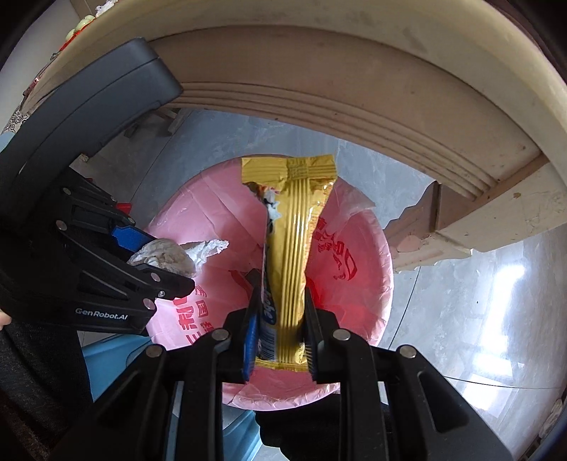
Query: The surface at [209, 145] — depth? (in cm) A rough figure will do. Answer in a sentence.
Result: It's roughly 57 cm from the lens.
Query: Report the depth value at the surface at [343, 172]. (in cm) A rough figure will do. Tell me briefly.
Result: Estimated at 51 cm.
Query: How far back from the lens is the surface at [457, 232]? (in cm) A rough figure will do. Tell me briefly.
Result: Around 15 cm.
